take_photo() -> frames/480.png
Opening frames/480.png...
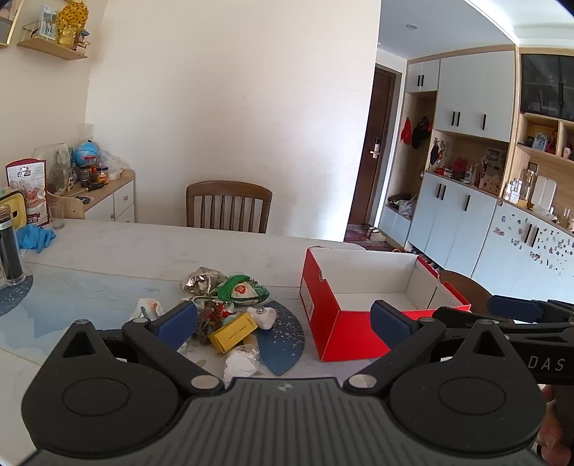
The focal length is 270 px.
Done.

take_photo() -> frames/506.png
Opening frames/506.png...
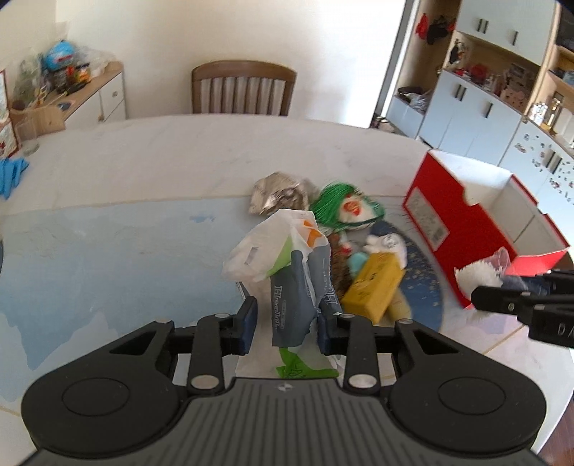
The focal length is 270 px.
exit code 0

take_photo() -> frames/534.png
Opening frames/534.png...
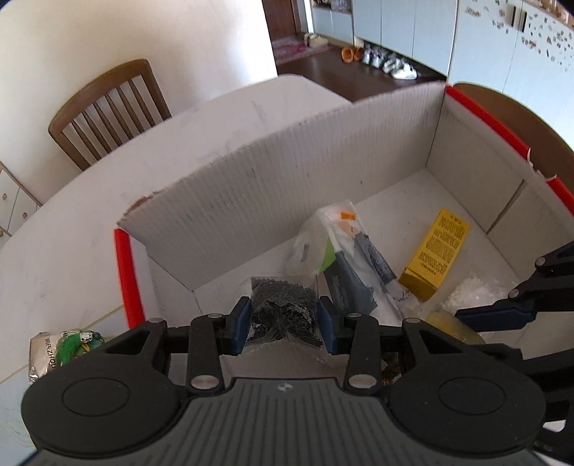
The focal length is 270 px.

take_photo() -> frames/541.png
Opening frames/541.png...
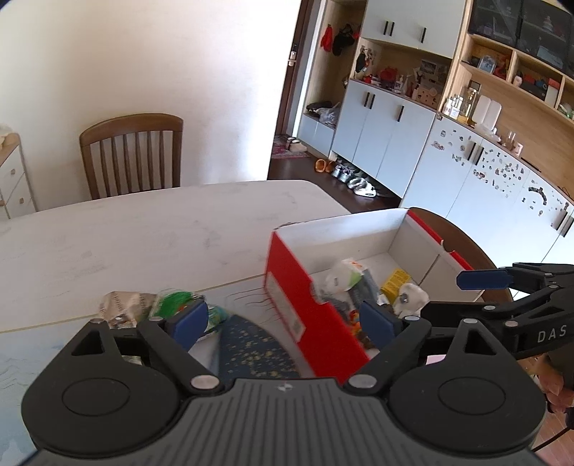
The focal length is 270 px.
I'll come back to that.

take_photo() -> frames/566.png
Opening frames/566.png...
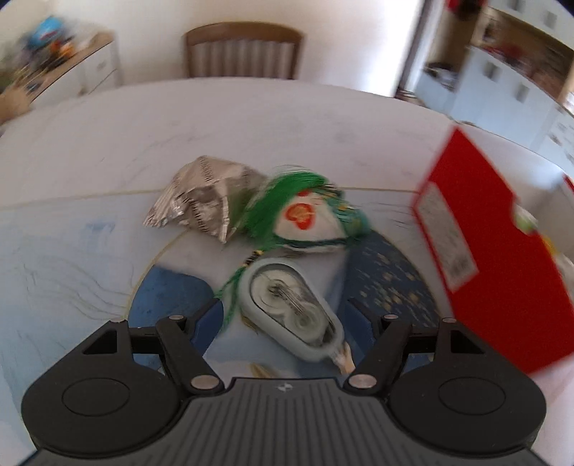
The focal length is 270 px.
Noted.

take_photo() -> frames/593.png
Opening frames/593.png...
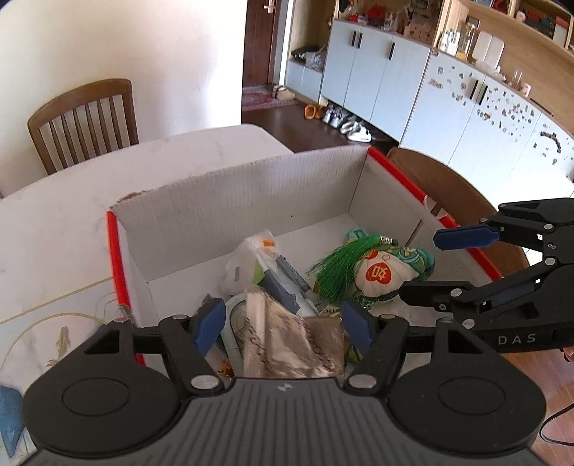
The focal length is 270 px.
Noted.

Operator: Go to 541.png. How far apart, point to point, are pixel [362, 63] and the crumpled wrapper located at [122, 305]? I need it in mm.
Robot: 2755 mm
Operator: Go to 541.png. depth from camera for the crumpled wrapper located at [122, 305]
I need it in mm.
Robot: 273 mm
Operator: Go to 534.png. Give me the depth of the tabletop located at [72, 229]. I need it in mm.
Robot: 310 mm
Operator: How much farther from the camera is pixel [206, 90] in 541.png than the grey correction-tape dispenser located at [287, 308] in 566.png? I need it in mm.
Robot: 880 mm
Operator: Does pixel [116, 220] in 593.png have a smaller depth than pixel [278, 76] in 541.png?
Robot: yes
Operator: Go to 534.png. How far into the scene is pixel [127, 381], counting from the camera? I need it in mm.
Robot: 53 mm
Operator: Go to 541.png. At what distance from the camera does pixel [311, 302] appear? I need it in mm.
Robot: 287 mm
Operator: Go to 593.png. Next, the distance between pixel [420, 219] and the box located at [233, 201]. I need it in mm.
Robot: 189 mm
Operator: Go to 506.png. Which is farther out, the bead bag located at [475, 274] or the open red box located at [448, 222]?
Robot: the open red box
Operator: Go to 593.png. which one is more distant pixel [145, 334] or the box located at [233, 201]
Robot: the box located at [233, 201]
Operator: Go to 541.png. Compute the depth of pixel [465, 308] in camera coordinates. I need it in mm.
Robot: 144 mm
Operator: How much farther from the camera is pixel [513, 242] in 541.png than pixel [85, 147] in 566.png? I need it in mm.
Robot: 1063 mm
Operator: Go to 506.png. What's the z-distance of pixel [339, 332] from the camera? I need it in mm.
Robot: 98 mm
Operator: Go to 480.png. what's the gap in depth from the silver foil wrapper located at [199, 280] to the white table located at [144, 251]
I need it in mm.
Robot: 133 mm
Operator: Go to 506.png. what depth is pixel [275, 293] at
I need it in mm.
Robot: 127 mm
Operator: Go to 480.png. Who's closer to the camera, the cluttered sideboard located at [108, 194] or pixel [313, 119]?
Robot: the cluttered sideboard located at [108, 194]
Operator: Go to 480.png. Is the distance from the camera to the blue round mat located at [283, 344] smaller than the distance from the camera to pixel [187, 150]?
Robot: yes
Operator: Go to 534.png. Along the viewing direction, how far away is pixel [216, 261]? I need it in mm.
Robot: 216 mm
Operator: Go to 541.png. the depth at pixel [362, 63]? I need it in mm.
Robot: 2136 mm
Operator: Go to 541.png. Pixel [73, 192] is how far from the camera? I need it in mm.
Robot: 958 mm
